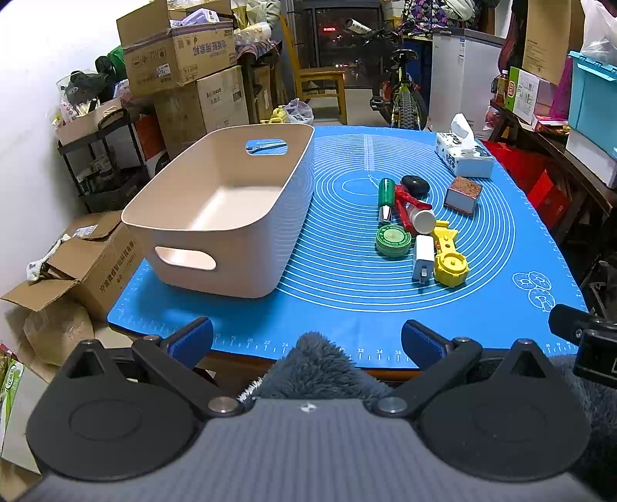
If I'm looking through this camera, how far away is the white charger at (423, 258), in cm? 32.4 centimetres
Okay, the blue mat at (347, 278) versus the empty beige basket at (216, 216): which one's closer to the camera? the blue mat
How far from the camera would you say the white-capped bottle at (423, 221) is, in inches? 14.4 inches
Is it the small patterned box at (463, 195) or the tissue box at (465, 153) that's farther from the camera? the tissue box
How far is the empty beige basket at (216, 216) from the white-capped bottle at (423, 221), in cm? 32.9 centimetres
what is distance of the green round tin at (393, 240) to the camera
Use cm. 37.3 centimetres
